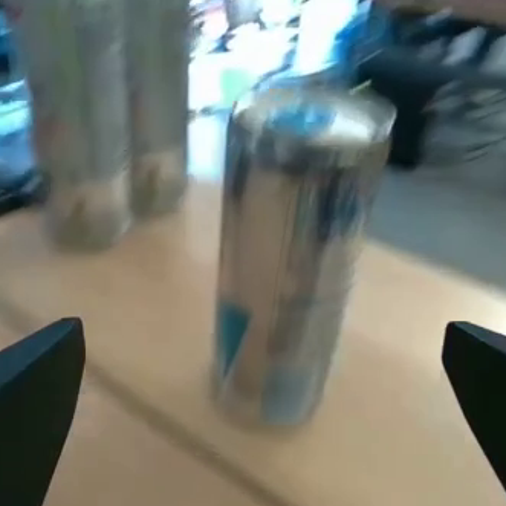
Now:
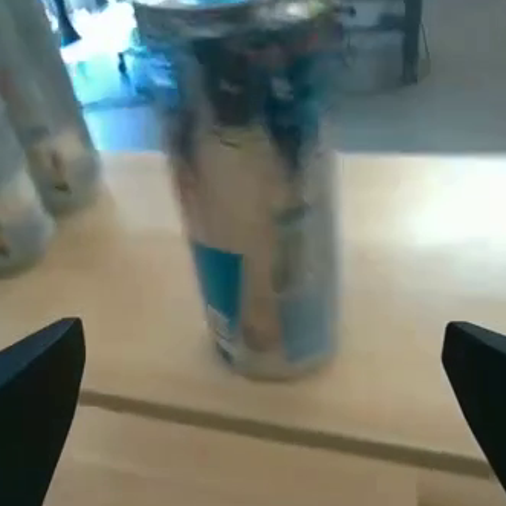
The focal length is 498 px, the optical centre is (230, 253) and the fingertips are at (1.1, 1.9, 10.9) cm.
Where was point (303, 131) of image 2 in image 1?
[329, 241]
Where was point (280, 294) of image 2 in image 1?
[272, 357]
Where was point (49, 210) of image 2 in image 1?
[133, 210]
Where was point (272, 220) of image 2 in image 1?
[282, 300]
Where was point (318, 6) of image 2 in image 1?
[369, 153]
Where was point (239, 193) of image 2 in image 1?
[262, 269]
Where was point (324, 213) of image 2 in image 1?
[331, 308]
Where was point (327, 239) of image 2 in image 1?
[328, 329]
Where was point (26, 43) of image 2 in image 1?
[164, 73]
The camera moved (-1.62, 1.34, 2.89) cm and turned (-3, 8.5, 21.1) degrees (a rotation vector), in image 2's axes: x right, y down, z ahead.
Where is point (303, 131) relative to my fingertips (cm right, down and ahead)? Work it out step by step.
Match in image 1: (329, 241)
Lens distortion: small
Without the rotation = (329, 241) rotated by (3, -8.5, -21.1) degrees = (240, 195)
Parallax in y = 195 − 131 = 64 px
Pixels from centre = 195 − 253 = -58 px
Depth = (focal length × move down − pixels from centre × move ahead) ÷ parallax = (498 × 1.34 − (-58) × 2.89) ÷ 64 = (667.32 − (-167.62)) ÷ 64 = 834.94 ÷ 64 = 13.0 cm
Right of the camera = (x − centre x) × depth ÷ focal length = (303 − 230) × 13.0 ÷ 498 = 1.9 cm
Down from the camera = (y − centre y) × depth ÷ focal length = (131 − 253) × 13.0 ÷ 498 = -3.2 cm
Offset = (right, down, depth) − fingertips = (1.9, -3.2, 13.0) − (1.1, 1.9, 10.9) = (0.8, -5.1, 2.1) cm
Between the fingers? no
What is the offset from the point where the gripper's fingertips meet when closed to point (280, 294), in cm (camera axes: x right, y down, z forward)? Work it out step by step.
Match in image 1: (272, 357)
Lens distortion: small
Without the rotation = (272, 357) rotated by (3, -8.5, -21.1) degrees = (229, 322)
Parallax in x = 229 − 280 = -51 px
Pixels from centre = 229 − 230 = -1 px
Depth = (focal length × move right − pixels from centre × move ahead) ÷ parallax = (498 × (-1.62) − (-1) × 2.89) ÷ (-51) = (-806.76 − (-2.89)) ÷ (-51) = -803.87 ÷ (-51) = 15.8 cm
Right of the camera = (x − centre x) × depth ÷ focal length = (280 − 230) × 15.8 ÷ 498 = 1.6 cm
Down from the camera = (y − centre y) × depth ÷ focal length = (294 − 253) × 15.8 ÷ 498 = 1.3 cm
Offset = (right, down, depth) − fingertips = (1.6, 1.3, 15.8) − (1.1, 1.9, 10.9) = (0.5, -0.6, 4.9) cm
Between the fingers? no
